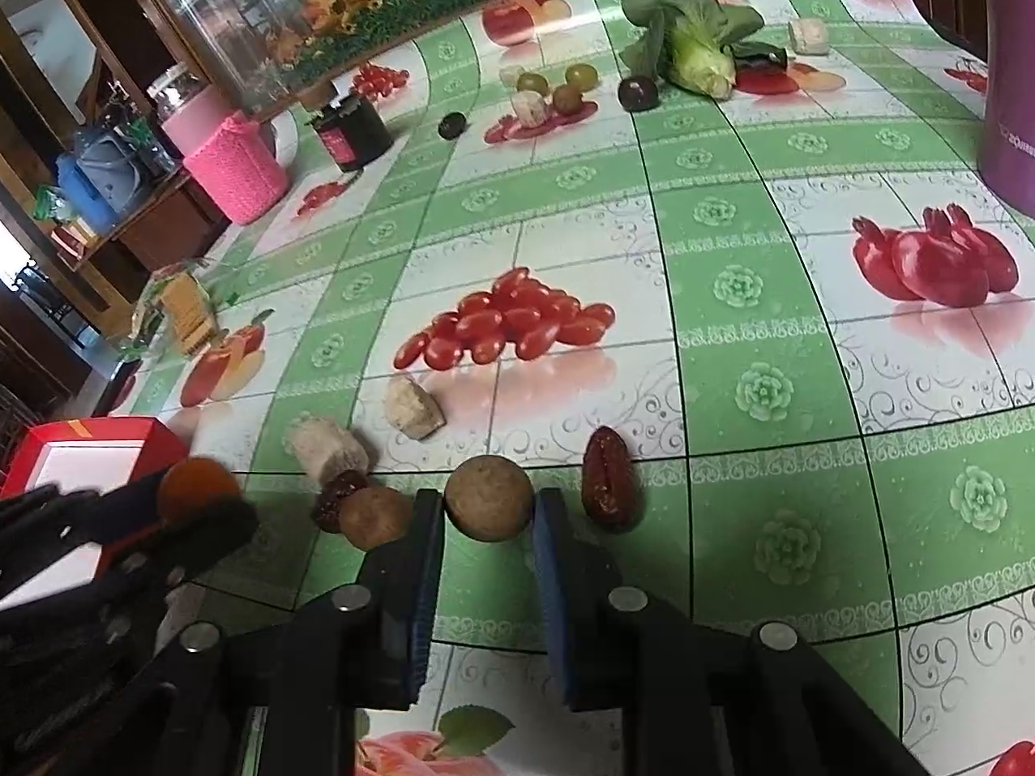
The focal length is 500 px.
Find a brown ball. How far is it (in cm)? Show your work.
Location: (488, 490)
Endpoints: (444, 498), (532, 498)
Span in the image = 532 − 444 = 88 px
Physical span ≈ 2.1 cm
Depth = focal length × physical span ÷ span in the image = 500 × 2.1 ÷ 88 = 11.9 cm
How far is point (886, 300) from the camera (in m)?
0.14
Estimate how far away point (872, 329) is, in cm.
13.4
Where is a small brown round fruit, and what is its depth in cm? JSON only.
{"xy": [569, 99], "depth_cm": 30.7}
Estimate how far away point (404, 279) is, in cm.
25.8
